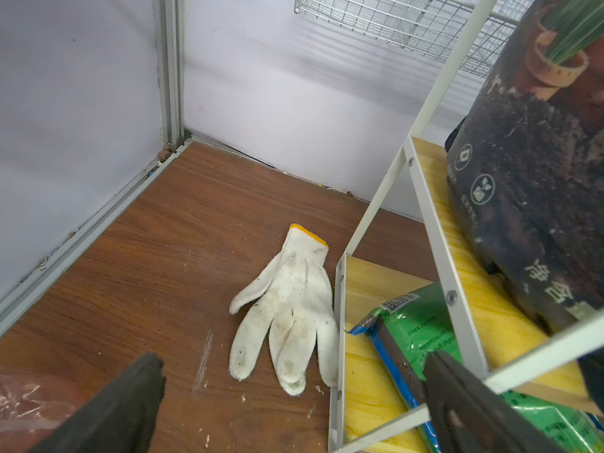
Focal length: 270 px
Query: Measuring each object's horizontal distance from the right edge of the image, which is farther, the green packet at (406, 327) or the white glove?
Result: The white glove.
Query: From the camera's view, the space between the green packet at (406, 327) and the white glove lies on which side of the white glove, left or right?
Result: Right.
